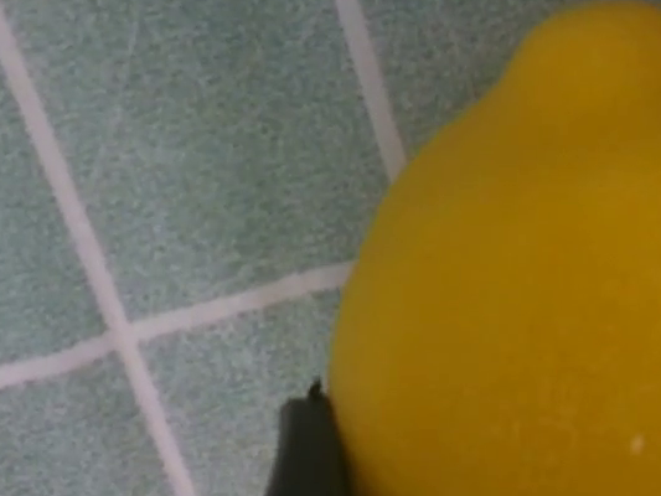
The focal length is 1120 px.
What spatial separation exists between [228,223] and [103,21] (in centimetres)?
2.9

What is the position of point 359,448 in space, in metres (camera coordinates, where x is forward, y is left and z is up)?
(0.100, -0.002, -0.018)

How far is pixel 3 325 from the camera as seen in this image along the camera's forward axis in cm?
13.9

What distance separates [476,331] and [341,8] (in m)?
0.05

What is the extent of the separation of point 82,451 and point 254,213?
1.53 inches

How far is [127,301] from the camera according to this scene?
139 millimetres

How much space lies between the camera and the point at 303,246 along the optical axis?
0.457 ft

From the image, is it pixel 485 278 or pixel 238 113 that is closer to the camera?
pixel 485 278

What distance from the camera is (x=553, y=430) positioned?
0.09 metres

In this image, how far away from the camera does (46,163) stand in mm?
134

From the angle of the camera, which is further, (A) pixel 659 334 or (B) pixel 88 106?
(B) pixel 88 106

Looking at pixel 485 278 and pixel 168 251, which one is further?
pixel 168 251

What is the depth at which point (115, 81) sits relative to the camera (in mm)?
132

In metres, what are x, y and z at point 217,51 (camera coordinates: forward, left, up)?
(0.133, 0.013, 0.023)

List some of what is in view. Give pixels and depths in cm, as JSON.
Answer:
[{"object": "lemon", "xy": [651, 344], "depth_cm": 8.9}]

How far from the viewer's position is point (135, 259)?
5.44 inches

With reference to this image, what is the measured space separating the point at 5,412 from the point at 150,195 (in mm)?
35

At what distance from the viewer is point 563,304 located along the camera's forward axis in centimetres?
9.1
